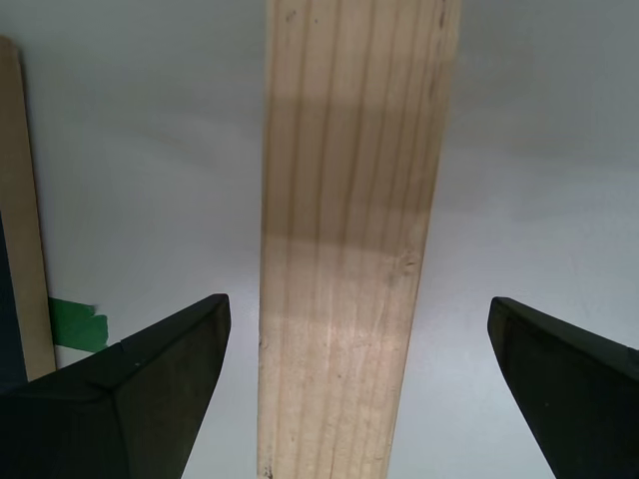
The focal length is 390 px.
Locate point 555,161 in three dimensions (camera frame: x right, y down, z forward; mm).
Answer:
(79, -28, 133)

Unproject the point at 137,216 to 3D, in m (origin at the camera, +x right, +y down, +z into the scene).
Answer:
(-0.081, -0.012, 0.166)

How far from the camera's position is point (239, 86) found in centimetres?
14.3

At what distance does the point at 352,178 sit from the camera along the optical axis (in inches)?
3.18

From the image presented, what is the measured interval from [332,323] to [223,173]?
89 mm

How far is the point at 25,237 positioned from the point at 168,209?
0.06 meters

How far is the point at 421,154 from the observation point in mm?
78

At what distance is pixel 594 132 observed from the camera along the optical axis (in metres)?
0.13

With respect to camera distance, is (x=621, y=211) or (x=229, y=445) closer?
(x=621, y=211)

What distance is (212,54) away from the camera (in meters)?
0.14

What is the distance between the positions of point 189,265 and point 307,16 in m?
0.12

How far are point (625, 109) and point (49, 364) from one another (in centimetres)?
26.0

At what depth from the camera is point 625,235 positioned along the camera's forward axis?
136mm

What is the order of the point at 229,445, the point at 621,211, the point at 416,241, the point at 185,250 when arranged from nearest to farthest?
the point at 416,241 → the point at 621,211 → the point at 185,250 → the point at 229,445

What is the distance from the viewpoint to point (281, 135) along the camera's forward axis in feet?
0.26

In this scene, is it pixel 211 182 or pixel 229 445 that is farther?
pixel 229 445

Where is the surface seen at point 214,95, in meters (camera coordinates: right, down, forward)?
(-0.042, -0.056, 0.145)

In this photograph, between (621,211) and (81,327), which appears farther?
(81,327)

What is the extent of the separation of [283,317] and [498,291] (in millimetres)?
97

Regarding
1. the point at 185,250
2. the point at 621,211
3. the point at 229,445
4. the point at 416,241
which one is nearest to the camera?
the point at 416,241

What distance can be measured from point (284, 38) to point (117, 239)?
13.4cm

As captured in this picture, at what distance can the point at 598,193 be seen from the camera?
134 millimetres

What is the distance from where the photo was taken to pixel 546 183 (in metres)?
0.14
